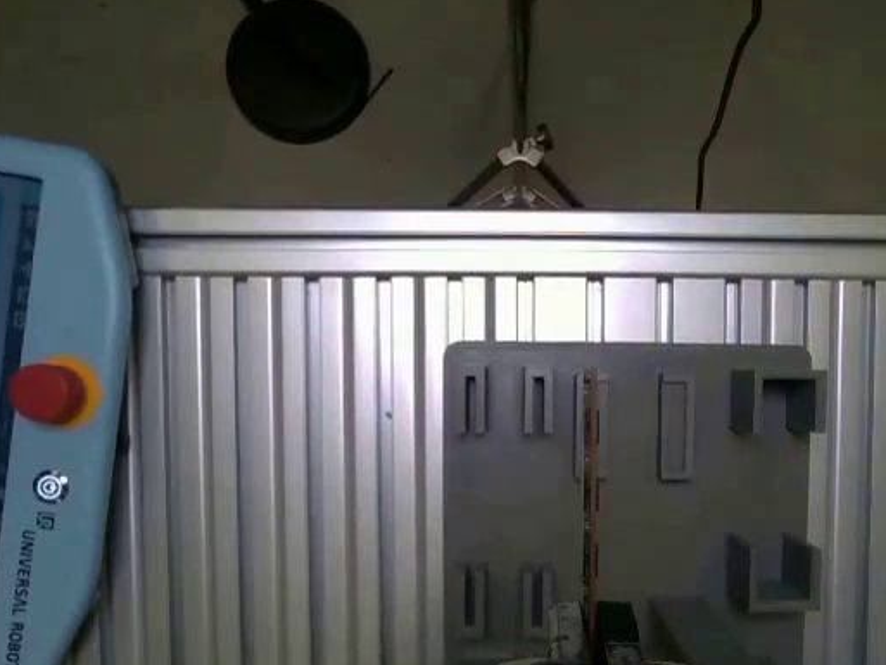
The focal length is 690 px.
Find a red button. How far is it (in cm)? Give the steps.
Pixel: (44, 391)
Edge pixels: (47, 365), (47, 424)
Apparent span = 424 - 365 = 59 px
Physical span ≈ 2.8 cm
Distance = focal length × physical span / apparent span = 690 × 2.8 / 59 = 32.7 cm
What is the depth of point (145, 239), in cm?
38.0
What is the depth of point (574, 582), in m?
0.38
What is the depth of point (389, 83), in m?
1.17
